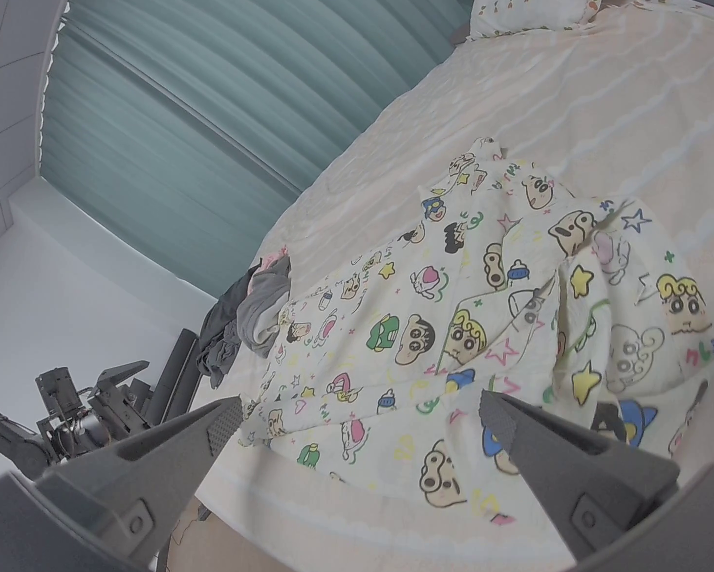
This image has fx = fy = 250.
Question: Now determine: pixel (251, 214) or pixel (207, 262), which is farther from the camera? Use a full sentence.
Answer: Of pixel (251, 214) and pixel (207, 262), the one sitting further away is pixel (207, 262).

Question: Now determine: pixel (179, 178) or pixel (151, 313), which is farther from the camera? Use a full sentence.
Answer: Of pixel (179, 178) and pixel (151, 313), the one sitting further away is pixel (151, 313).

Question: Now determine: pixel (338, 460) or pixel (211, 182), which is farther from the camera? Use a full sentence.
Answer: Of pixel (338, 460) and pixel (211, 182), the one sitting further away is pixel (211, 182).

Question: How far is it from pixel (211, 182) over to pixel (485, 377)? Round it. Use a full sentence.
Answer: Measured point to point, pixel (211, 182) and pixel (485, 377) are 2.0 metres apart.

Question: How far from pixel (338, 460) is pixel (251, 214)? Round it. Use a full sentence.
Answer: The 3D distance between pixel (251, 214) and pixel (338, 460) comes to 1.9 metres.

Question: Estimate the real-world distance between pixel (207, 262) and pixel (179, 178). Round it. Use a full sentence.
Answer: Measured point to point, pixel (207, 262) and pixel (179, 178) are 0.8 metres apart.

